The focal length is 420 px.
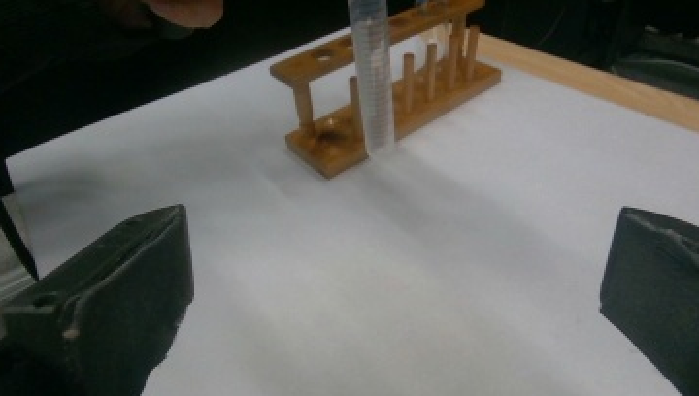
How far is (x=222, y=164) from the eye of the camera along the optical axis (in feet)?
1.293

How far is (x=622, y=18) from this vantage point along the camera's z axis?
55.34 inches

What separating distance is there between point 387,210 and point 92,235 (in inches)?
9.32

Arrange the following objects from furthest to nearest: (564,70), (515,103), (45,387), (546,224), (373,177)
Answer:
(564,70), (515,103), (373,177), (546,224), (45,387)

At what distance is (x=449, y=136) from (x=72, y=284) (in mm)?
369

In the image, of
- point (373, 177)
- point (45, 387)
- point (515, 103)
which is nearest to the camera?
point (45, 387)

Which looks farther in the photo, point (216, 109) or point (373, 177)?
point (216, 109)

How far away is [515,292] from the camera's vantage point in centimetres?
26.8

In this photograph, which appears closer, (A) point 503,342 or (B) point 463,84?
(A) point 503,342

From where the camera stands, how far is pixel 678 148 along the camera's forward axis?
0.359 metres

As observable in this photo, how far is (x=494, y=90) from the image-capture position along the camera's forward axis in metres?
0.455

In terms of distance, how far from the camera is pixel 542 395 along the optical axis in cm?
22.0

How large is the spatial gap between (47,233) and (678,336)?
0.407 meters

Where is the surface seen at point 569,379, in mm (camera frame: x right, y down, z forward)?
(119, 98, 225)

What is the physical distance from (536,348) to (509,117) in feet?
0.811

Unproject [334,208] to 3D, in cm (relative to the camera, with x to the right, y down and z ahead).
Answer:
(-1.2, 0.9, 33.9)

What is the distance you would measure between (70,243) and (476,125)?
14.49 inches

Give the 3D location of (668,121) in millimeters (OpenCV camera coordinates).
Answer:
(322, -77, 419)

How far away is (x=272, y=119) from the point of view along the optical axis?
0.446 m

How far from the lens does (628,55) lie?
1729 millimetres

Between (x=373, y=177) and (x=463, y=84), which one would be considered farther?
(x=463, y=84)

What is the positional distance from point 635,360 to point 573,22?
1.515 m

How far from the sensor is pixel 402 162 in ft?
1.231
